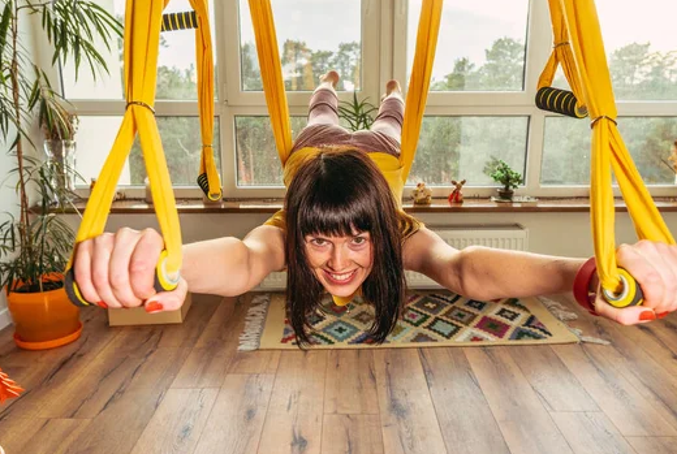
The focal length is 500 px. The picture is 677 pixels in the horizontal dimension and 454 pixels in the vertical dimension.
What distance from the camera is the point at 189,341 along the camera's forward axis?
2442 millimetres

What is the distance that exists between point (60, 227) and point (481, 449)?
2.10 metres

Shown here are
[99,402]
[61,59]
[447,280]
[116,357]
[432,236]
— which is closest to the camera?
[447,280]

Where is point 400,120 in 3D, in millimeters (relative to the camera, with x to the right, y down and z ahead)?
(280, -484, 2248)

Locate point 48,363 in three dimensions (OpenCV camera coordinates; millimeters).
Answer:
(-1295, 610, 2215)

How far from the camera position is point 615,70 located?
10.1ft

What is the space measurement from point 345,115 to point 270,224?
64.8 inches

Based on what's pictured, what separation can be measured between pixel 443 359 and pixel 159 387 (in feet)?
4.03

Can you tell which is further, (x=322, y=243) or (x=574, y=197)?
(x=574, y=197)

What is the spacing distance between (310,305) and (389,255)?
30 centimetres

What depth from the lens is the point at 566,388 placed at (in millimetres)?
2044

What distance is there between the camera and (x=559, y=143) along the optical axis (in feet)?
10.5

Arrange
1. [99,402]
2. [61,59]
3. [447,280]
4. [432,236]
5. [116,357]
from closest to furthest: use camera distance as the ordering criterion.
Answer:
[447,280] → [432,236] → [99,402] → [116,357] → [61,59]

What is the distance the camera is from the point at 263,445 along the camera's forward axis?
5.54 ft

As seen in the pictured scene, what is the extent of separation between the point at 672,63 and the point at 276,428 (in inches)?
124

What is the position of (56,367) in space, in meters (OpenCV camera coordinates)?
(-1.24, 0.62, 2.18)

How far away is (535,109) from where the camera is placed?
3.07 metres

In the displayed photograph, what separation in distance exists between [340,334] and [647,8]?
2.65 meters

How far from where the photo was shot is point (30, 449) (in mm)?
1653

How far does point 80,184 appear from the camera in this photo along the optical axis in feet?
10.4

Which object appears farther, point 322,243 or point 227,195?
point 227,195

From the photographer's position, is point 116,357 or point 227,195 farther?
point 227,195

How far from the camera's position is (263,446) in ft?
5.52
